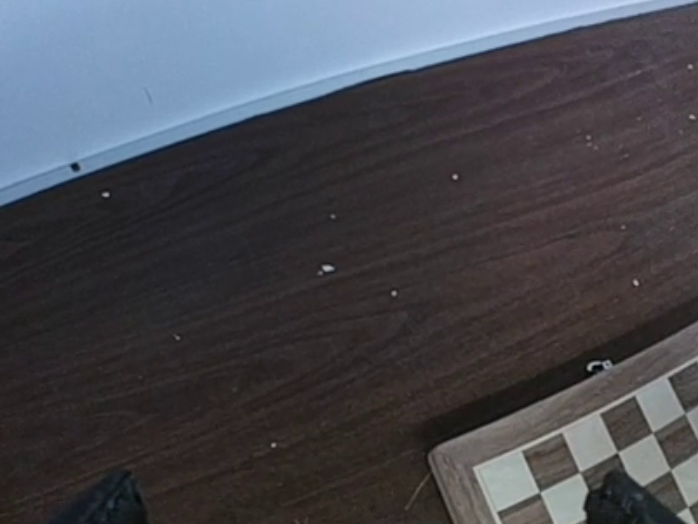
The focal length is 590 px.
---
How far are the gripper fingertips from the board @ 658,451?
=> 33.7 cm
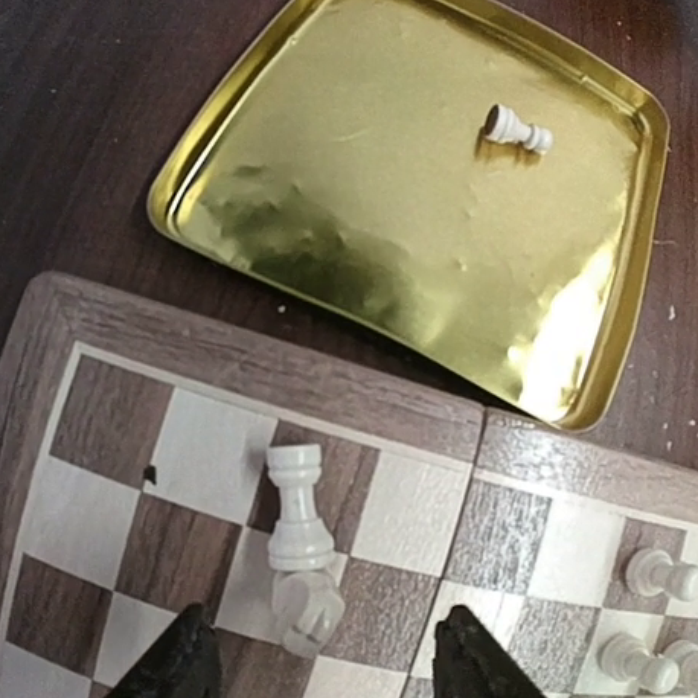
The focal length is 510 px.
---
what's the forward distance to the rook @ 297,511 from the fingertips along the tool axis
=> 3.6 cm
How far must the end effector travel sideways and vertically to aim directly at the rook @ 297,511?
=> 0.7 cm left / 0.2 cm up
